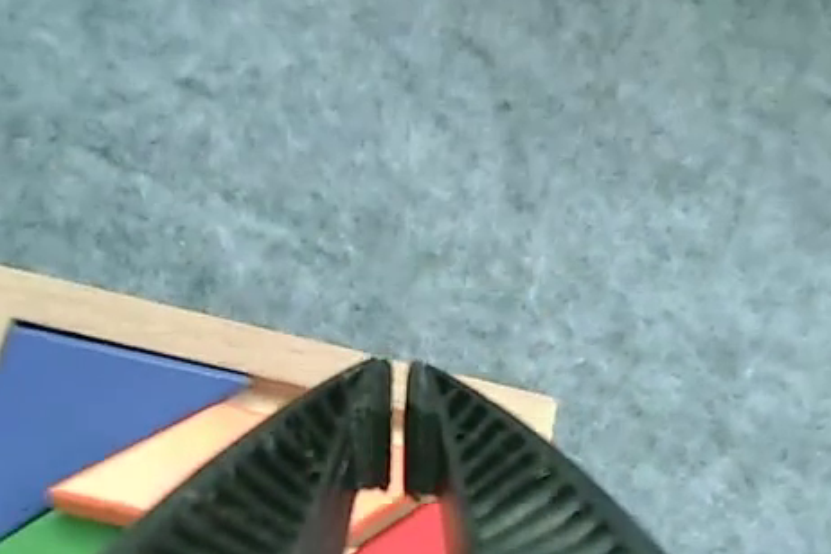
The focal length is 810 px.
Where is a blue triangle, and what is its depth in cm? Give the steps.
Position in the image: (71, 400)
Opposite edges: (4, 346), (80, 468)
Size in pixels = √((80 − 4)² + (468 − 346)²) = 144 px
Actual size ≈ 2.8 cm
Depth = focal length × actual size / size in pixels = 810 × 2.8 / 144 = 15.8 cm
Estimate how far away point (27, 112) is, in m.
0.176
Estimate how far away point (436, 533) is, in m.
0.164
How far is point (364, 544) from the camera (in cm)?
16.2
